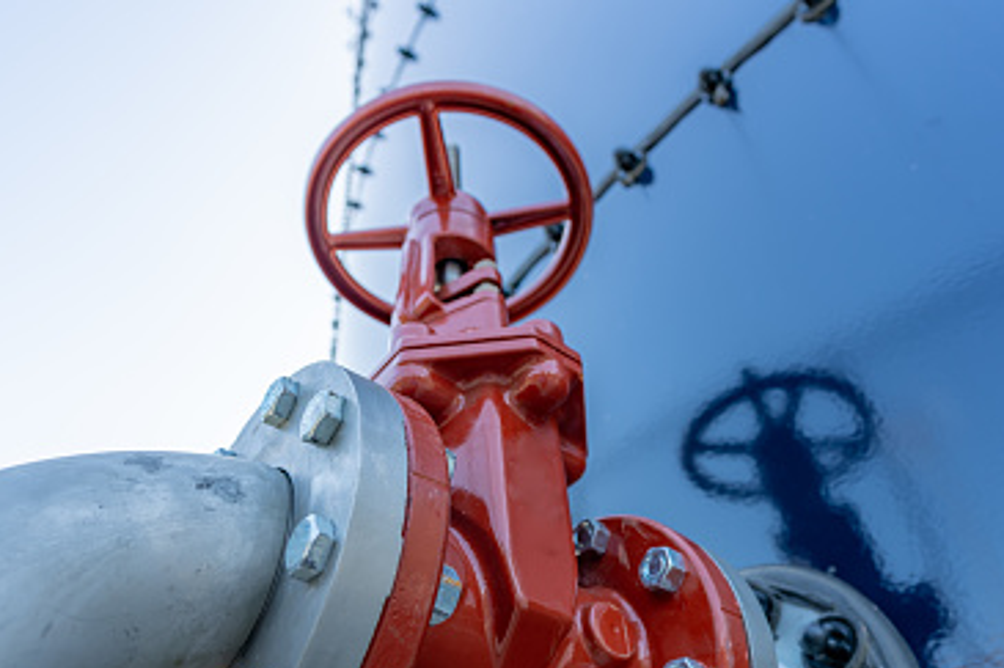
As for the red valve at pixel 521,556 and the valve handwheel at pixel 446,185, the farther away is the valve handwheel.
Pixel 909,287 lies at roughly 111.0 cm from the camera.
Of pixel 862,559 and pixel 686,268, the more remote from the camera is pixel 686,268.
